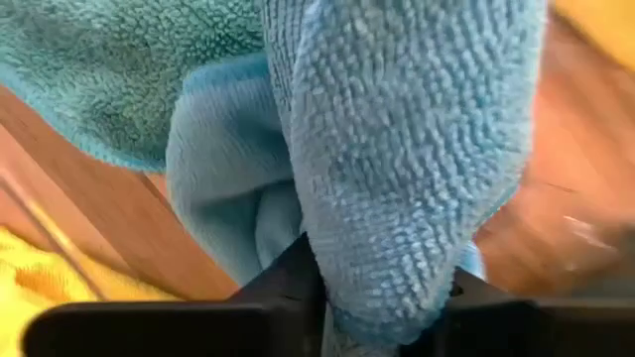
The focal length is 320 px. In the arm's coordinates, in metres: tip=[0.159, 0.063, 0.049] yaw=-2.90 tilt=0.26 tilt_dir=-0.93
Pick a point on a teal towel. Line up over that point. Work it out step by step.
Teal towel: pixel (407, 170)
Spot straight below the gripper: (354, 234)
Offset right in the picture ≈ 0.009 m
Offset up in the picture ≈ 0.025 m
Picture right, in the arm's axes = (cos(yaw), sin(yaw)) = (cos(-2.90), sin(-2.90)) = (-0.971, -0.239)
Picture up, in the arm's axes = (-sin(yaw), cos(yaw)) = (0.239, -0.971)
Move = offset right × picture right + offset up × picture up = 0.009 × (-0.971, -0.239) + 0.025 × (0.239, -0.971) = (-0.003, -0.026) m
Goal = tip + move = (0.159, 0.063) + (-0.003, -0.026) = (0.156, 0.037) m
Length of the move = √((-0.003)² + (-0.026)²) = 0.026 m
Already lined up (within 0.02 m)? 0.026 ≥ 0.02, so no
